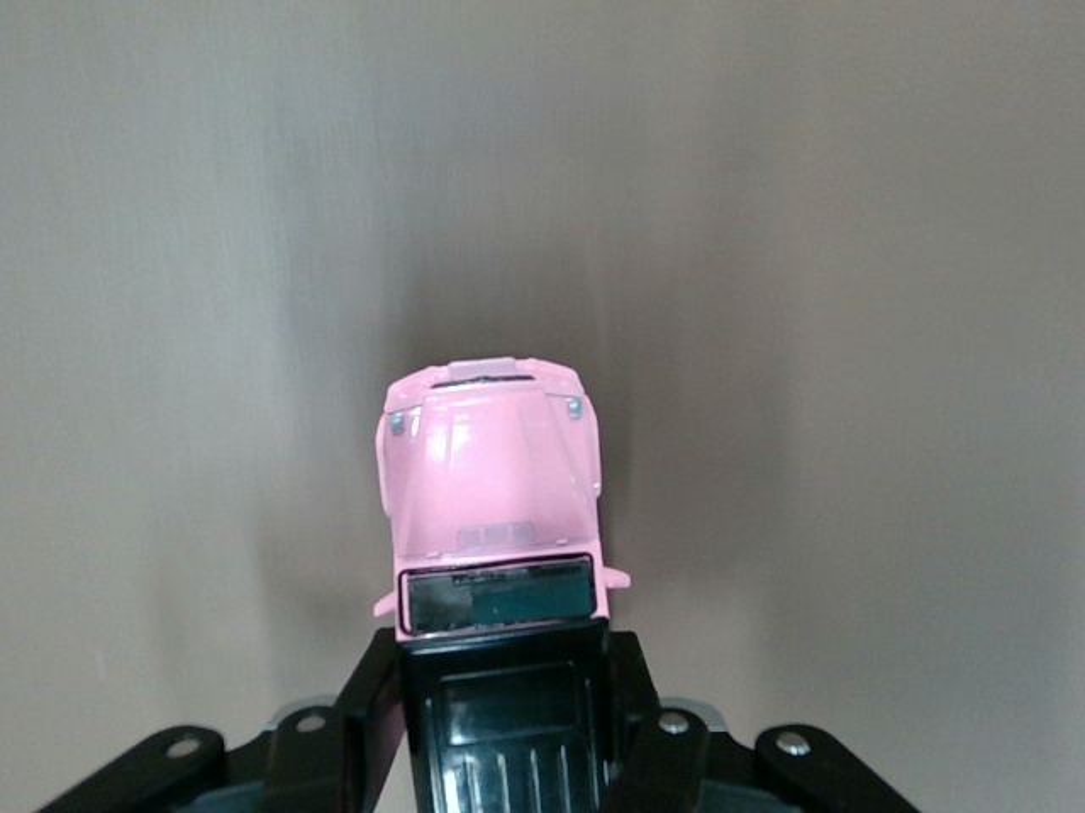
Does the pink jeep toy at x=487, y=444 measure wider than 10 cm across?
[1] Yes
[2] No

2

Checking: how far is the pink jeep toy at x=487, y=444 from my camera right now?
[1] 8.4 cm
[2] 14.0 cm
[3] 5.1 cm

2

